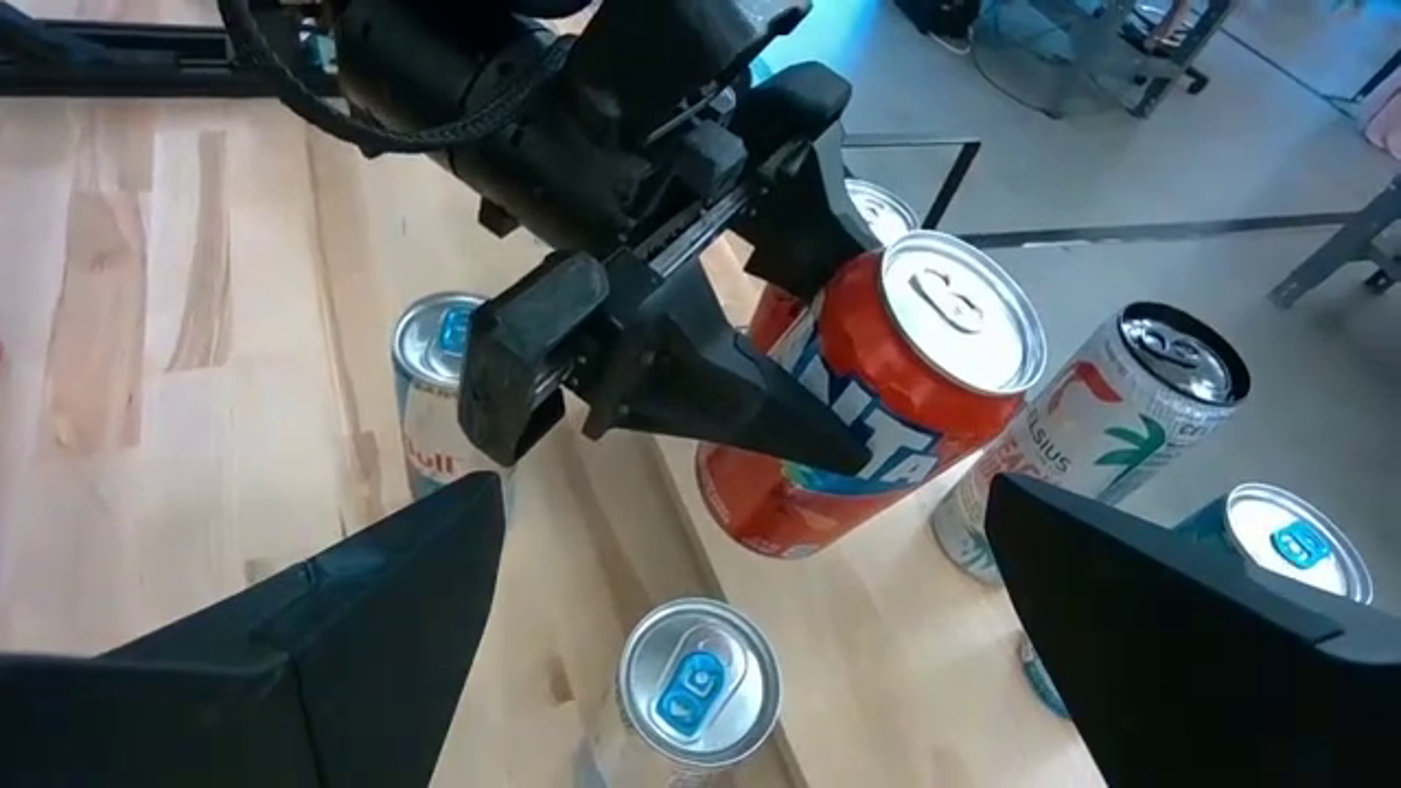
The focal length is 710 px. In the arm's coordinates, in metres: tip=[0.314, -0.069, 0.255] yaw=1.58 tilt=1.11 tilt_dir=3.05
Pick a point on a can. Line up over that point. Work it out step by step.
Can: pixel (876, 406)
Where the gripper would land: (644, 755)
Error right in the image ≈ 0.046 m
Error up in the image ≈ 0.062 m
Image right, in the arm's axes = (cos(yaw), sin(yaw)) = (cos(1.58), sin(1.58)) = (-0.009, 1.000)
Image up, in the arm's axes = (-sin(yaw), cos(yaw)) = (-1.000, -0.009)
Move = error right · image right + error up · image up = 0.046 · (-0.009, 1.000) + 0.062 · (-1.000, -0.009) = (-0.062, 0.045) m
New position = tip + move = (0.314, -0.069) + (-0.062, 0.045) = (0.252, -0.024) m
Distance to move = √((-0.062)² + 0.045²) = 0.077 m
Lined up before moving (within 0.02 m)? 0.077 ≥ 0.02, so no
